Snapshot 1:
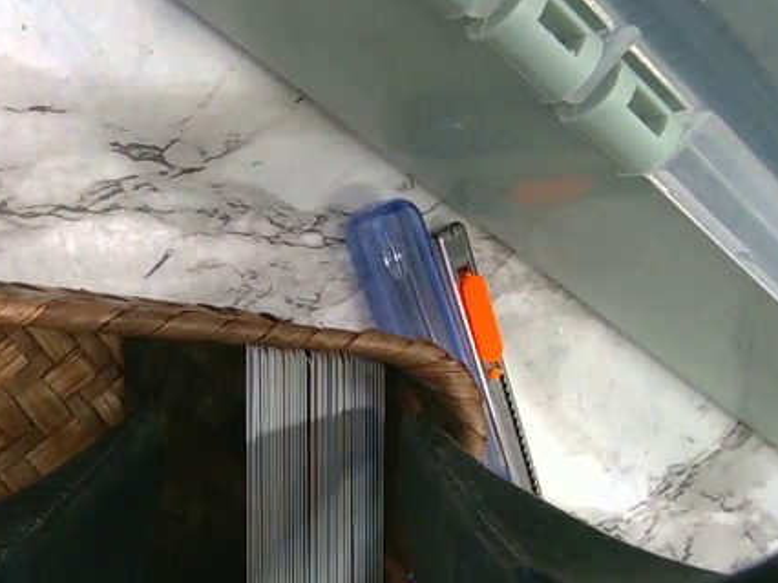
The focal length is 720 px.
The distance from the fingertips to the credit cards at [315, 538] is 2.3 centimetres.
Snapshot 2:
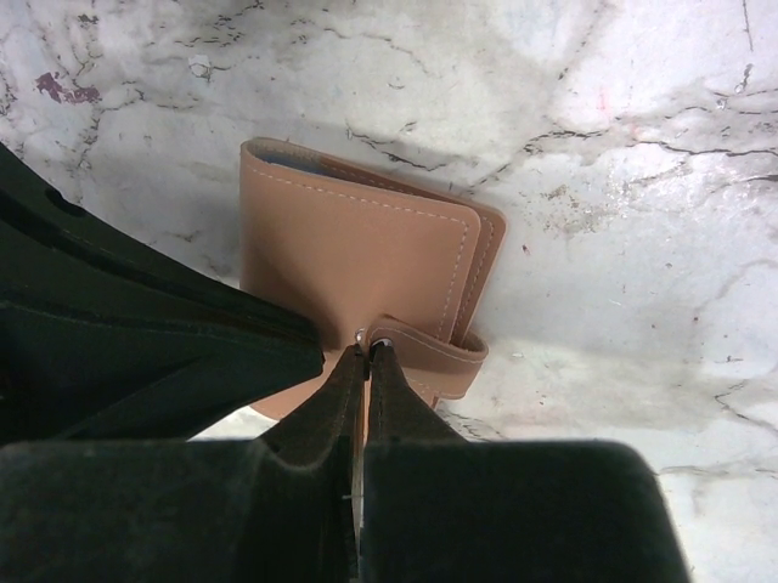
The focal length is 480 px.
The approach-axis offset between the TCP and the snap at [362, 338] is 0.6 centimetres.
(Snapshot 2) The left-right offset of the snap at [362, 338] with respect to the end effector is 0.4 centimetres left.
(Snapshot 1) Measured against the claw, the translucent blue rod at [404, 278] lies right.
